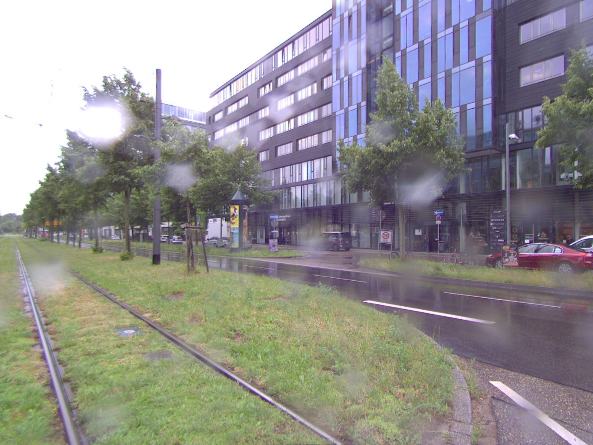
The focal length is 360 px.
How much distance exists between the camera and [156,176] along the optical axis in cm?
1302

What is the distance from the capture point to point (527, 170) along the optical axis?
1075 inches

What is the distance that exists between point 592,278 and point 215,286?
36.5 feet

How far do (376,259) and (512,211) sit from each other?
49.2 ft

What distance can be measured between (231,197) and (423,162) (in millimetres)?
17477

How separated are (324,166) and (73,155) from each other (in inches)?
1101

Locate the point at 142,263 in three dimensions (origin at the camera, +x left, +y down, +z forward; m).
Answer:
(7.22, 1.87, 17.50)

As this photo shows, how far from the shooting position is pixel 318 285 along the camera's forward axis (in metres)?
8.31

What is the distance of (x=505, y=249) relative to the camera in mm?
16016

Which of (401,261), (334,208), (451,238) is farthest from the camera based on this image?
(334,208)

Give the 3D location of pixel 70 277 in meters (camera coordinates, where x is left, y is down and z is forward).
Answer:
(7.67, 1.79, 12.81)

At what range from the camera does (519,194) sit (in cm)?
2745

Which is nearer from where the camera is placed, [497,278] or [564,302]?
[564,302]

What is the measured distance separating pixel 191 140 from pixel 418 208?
26.2 m

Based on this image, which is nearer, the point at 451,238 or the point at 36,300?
the point at 36,300

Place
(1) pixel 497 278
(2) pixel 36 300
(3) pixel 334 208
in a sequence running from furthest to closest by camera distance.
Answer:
(3) pixel 334 208 → (1) pixel 497 278 → (2) pixel 36 300

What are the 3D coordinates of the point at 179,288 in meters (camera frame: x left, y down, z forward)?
(3.14, 1.72, 10.02)

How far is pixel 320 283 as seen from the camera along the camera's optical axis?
27.3 feet

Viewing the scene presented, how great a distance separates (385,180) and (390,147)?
3.10 metres

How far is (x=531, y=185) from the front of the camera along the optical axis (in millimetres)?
26736

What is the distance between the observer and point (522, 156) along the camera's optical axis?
28.6 m

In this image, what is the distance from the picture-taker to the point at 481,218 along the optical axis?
96.6 feet

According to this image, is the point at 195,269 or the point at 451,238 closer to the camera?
the point at 195,269
